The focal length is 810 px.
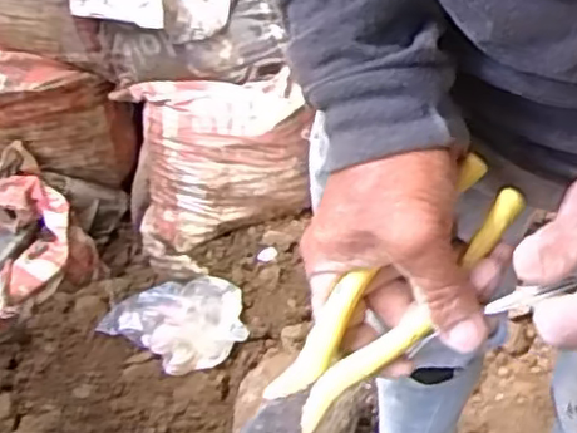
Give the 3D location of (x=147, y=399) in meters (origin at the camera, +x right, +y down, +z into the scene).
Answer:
(-0.230, 0.301, 1.351)

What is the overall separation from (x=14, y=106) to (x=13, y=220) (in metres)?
0.204

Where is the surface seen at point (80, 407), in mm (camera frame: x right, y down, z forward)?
(-336, 311, 1349)

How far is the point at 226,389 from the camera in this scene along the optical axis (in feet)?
4.219

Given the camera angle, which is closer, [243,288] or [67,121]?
[243,288]

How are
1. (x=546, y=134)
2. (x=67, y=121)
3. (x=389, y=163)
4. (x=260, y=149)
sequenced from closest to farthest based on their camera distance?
1. (x=389, y=163)
2. (x=546, y=134)
3. (x=260, y=149)
4. (x=67, y=121)

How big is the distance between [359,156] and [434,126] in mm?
38

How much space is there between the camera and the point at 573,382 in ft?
2.093

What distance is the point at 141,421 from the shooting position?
4.392 feet

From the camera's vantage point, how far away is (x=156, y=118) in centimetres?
138.0

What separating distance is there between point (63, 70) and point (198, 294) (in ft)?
1.612

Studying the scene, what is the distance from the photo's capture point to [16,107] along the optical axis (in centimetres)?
149.2

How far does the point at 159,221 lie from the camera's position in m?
1.442

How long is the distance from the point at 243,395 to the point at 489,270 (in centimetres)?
84.2

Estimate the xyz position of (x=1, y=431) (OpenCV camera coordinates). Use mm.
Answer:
(-459, 346, 1346)

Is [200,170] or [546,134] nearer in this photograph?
[546,134]

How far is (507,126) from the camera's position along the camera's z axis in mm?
438

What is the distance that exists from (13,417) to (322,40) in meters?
1.157

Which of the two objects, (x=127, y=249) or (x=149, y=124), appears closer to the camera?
(x=149, y=124)

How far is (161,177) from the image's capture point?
4.670 feet

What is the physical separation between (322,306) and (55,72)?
1.203 meters

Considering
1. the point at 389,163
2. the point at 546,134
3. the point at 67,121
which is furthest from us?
the point at 67,121

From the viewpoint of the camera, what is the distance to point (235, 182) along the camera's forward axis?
4.375 feet
